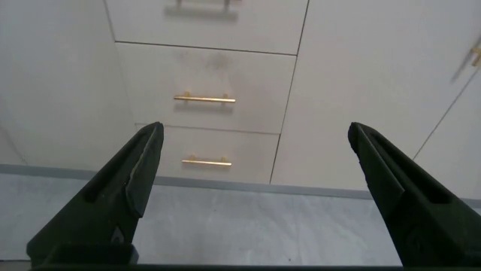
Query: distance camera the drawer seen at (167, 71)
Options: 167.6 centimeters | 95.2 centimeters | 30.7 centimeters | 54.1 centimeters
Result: 54.1 centimeters
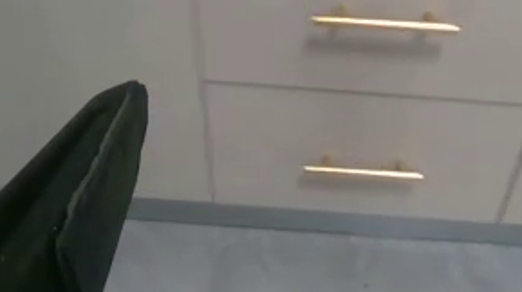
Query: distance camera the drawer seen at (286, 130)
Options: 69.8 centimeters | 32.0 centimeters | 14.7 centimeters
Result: 69.8 centimeters
